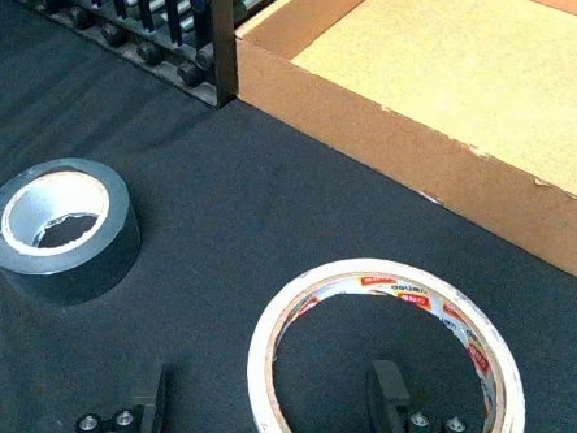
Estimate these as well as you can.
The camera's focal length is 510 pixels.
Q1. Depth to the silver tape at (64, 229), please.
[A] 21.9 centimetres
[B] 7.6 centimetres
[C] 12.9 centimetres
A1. A

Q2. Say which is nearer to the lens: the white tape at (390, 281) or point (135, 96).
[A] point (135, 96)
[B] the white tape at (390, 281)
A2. B

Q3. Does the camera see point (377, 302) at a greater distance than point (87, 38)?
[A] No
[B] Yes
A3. A

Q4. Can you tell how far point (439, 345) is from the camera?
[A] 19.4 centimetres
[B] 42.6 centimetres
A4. A

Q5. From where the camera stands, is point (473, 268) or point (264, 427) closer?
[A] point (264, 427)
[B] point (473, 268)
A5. A

